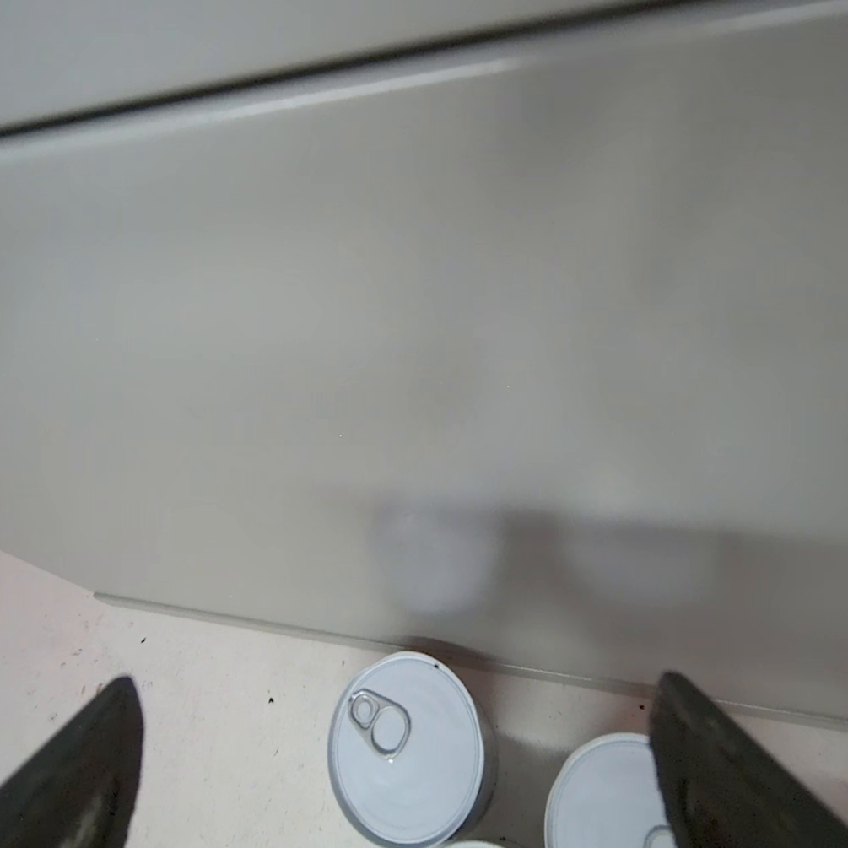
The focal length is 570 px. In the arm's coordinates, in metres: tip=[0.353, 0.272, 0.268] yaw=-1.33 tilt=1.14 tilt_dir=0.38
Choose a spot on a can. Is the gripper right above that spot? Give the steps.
Can: pixel (411, 737)
Going straight down, the gripper lands at: (524, 801)
Offset right in the image ≈ -0.044 m
Offset up in the image ≈ 0.022 m
Image right, in the arm's axes = (cos(yaw), sin(yaw)) = (cos(-1.33), sin(-1.33)) = (0.238, -0.971)
Image up, in the arm's axes = (-sin(yaw), cos(yaw)) = (0.971, 0.238)
Move = offset right · image right + offset up · image up = -0.044 · (0.238, -0.971) + 0.022 · (0.971, 0.238) = (0.011, 0.048) m
Goal = tip + move = (0.353, 0.272) + (0.011, 0.048) = (0.364, 0.320) m
Length of the move = √(0.011² + 0.048²) = 0.049 m
Lined up (within 0.02 m)? 0.049 ≥ 0.02, so no
